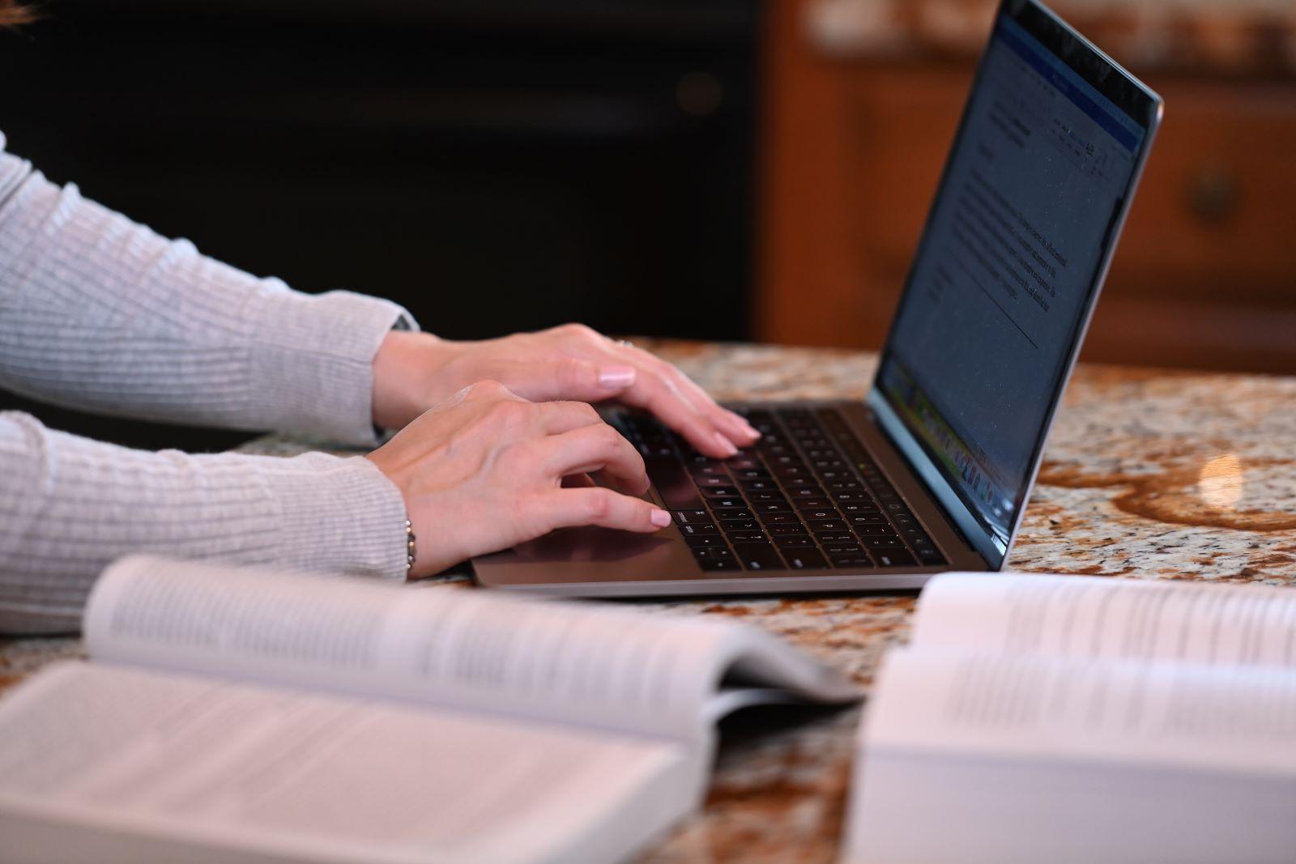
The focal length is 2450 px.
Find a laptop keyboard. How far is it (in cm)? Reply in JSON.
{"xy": [783, 496], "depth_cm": 97.0}
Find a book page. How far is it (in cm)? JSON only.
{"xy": [432, 645], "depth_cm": 74.4}
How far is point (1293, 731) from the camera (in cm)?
71.5
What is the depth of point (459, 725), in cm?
73.1
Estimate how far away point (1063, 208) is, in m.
0.901
